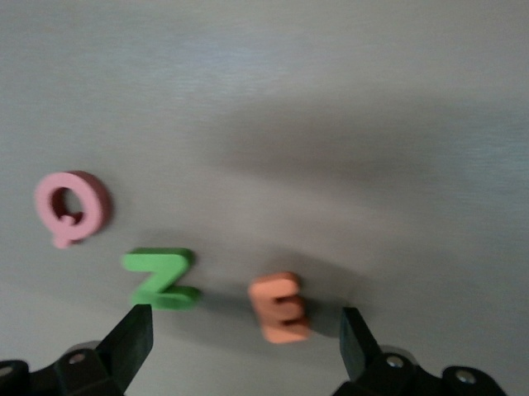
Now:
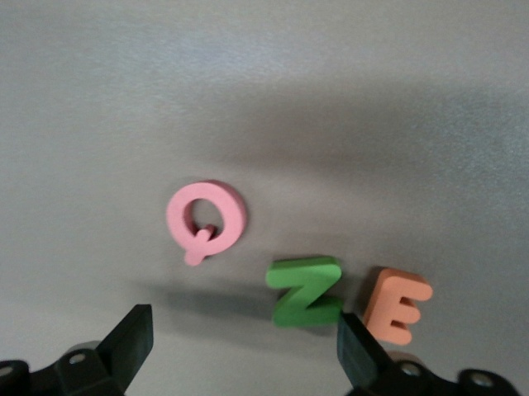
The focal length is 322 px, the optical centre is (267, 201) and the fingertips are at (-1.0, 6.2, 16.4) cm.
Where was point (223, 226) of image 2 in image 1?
[85, 214]
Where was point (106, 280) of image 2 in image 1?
out of view
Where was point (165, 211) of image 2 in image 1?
[32, 196]
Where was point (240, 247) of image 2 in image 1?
[106, 234]
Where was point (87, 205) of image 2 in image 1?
out of view
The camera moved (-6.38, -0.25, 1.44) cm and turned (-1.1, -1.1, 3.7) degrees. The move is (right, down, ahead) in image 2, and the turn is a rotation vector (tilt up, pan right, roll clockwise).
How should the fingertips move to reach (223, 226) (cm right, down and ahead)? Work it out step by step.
In image 1: (85, 214)
Lens distortion: small
Without the rotation = (85, 214) rotated by (1.1, 1.1, -3.7) degrees = (94, 219)
Shift in x = 94 - 223 = -129 px
Pixels from centre = 94 - 267 = -173 px
Depth = (focal length * move right - pixels from centre * move ahead) / shift = (322 * (-6.38) - (-173) * 1.44) / (-129) = (-2054.36 - (-249.12)) / (-129) = -1805.24 / (-129) = 14.0 cm
Right of the camera = (x - centre x) * depth / focal length = (223 - 267) * 14.0 / 322 = -1.9 cm
Down from the camera = (y - centre y) * depth / focal length = (226 - 201) * 14.0 / 322 = 1.1 cm
Offset = (right, down, depth) - fingertips = (-1.9, 1.1, 14.0) - (-1.0, 6.2, 16.4) = (-0.9, -5.1, -2.4) cm
Between the fingers? no
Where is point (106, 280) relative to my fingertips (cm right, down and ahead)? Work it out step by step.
In image 1: out of view, so can't triangulate
Estimated depth ~ 16.0 cm
Right of the camera = (x - centre x) * depth / focal length = (106 - 267) * 16.0 / 322 = -8.0 cm
Down from the camera = (y - centre y) * depth / focal length = (280 - 201) * 16.0 / 322 = 3.9 cm
Offset = (right, down, depth) - fingertips = (-8.0, 3.9, 16.0) - (-1.0, 6.2, 16.4) = (-7.0, -2.3, -0.4) cm
Between the fingers? no
